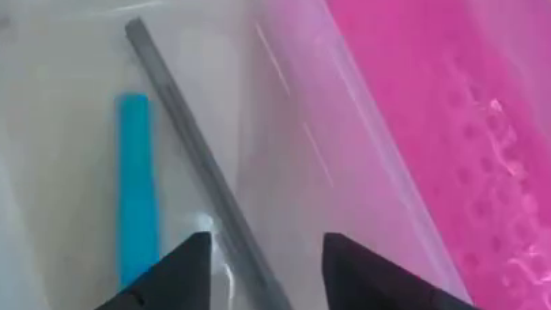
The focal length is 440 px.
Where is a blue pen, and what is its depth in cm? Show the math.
Position in the image: (140, 185)
Edges: (118, 191), (156, 190)
Size in pixels = sqrt((156 - 118)**2 + (191 - 190)**2) = 38 px
True size ~ 1.3 cm
Distance from the camera = focal length * true size / size in pixels = 440 * 1.3 / 38 = 15.1 cm
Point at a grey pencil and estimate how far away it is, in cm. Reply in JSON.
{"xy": [218, 204], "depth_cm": 16.6}
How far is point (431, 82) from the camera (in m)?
0.217
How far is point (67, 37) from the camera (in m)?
0.167
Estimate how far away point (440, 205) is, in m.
0.197
